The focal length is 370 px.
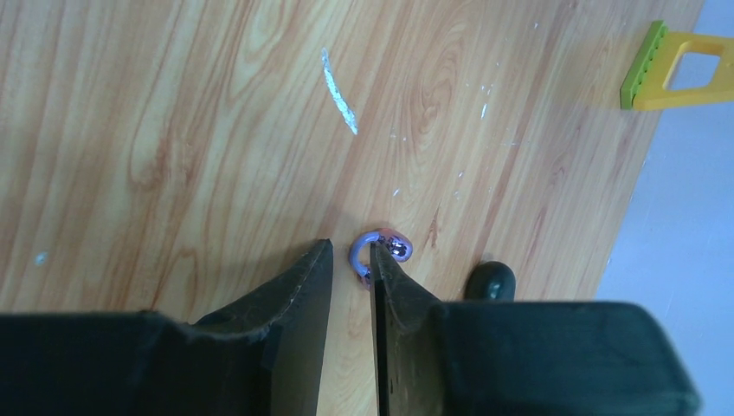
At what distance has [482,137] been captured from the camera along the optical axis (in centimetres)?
21.7

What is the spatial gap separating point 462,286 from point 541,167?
119 millimetres

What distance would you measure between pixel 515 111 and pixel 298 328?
207 mm

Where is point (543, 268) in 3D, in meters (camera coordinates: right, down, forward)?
(0.175, 0.061, 0.359)

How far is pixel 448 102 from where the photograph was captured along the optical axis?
186 mm

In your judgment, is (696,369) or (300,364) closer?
(300,364)

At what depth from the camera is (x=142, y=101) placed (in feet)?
0.312

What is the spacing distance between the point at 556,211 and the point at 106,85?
0.352 meters

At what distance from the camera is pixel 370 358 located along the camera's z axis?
0.646ft

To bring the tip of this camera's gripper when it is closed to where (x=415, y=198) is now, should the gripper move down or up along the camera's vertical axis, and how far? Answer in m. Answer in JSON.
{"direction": "up", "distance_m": 0.022}

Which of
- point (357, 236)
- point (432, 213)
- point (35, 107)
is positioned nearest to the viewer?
point (35, 107)

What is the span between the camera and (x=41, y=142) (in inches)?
3.29

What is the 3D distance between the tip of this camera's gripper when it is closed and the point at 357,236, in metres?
0.016

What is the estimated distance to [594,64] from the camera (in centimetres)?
31.2

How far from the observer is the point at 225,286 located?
12.6 cm

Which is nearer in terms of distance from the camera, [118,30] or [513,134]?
[118,30]

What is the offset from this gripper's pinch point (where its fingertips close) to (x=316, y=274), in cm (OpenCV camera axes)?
(-0.9, 0.4, -3.0)

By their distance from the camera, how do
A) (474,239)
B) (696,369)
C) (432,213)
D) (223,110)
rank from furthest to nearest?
1. (696,369)
2. (474,239)
3. (432,213)
4. (223,110)

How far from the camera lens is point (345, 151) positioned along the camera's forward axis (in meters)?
0.147

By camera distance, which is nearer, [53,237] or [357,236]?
[53,237]

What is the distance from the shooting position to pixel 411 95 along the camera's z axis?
0.543 feet

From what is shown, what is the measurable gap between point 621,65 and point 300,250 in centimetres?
38.9

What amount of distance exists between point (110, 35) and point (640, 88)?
0.468 meters

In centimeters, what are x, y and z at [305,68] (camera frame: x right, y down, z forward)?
(-1.9, -4.6, 12.6)

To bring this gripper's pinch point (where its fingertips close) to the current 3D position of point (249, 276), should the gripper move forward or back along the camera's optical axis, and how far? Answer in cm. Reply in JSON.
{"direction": "back", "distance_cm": 1.8}

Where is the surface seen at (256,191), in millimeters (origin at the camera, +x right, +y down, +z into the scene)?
(-36, -5, 125)

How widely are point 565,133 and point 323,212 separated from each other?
252 mm
